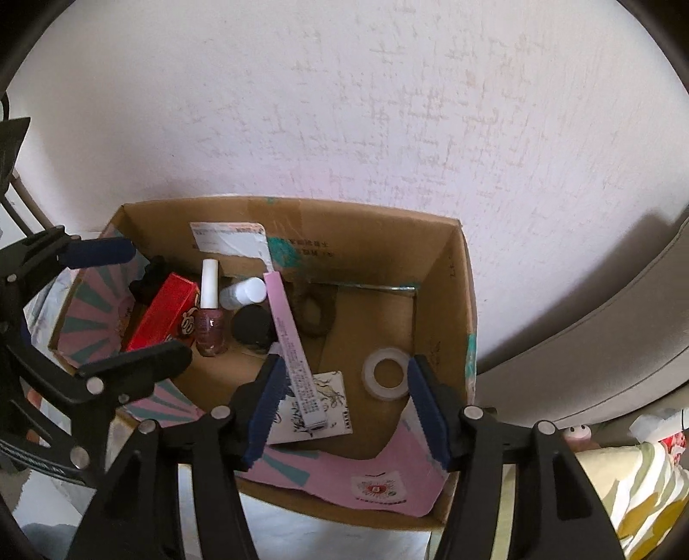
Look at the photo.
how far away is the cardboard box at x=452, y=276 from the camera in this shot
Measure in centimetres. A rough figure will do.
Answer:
15
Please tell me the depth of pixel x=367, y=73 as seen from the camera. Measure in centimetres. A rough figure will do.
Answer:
10
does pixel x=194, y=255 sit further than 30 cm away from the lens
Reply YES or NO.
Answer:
NO
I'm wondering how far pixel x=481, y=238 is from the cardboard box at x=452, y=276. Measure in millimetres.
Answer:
75
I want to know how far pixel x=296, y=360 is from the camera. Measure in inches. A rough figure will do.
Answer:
7
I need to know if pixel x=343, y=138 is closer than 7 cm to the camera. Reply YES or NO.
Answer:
NO
